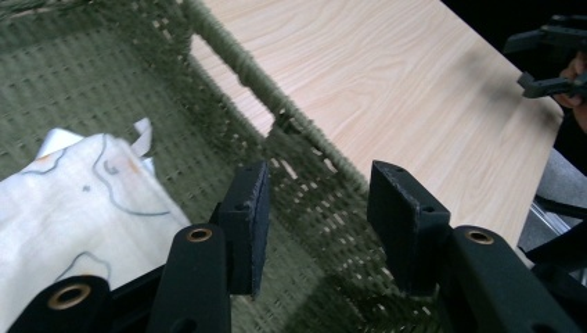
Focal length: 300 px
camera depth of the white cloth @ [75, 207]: 18.7 cm
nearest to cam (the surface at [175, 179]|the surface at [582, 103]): The surface at [175, 179]
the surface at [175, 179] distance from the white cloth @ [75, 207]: 6.6 cm
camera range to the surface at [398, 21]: 46.3 cm
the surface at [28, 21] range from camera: 25.1 cm
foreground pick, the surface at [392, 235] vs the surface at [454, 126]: The surface at [392, 235]
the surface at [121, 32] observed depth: 26.9 cm
